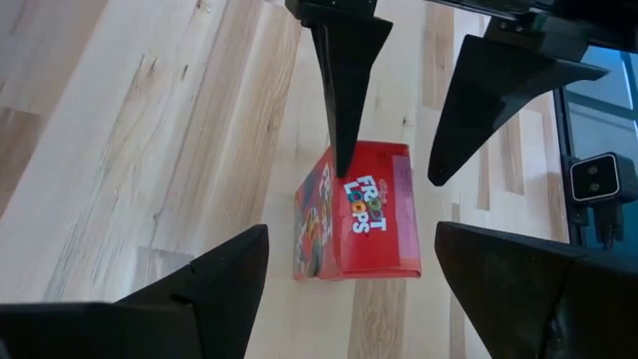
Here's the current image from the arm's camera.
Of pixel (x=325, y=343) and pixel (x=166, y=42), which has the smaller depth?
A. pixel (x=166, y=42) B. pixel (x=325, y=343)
B

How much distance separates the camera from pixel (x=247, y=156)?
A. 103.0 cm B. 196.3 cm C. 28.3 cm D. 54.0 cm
C

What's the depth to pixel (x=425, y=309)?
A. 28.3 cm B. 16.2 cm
A

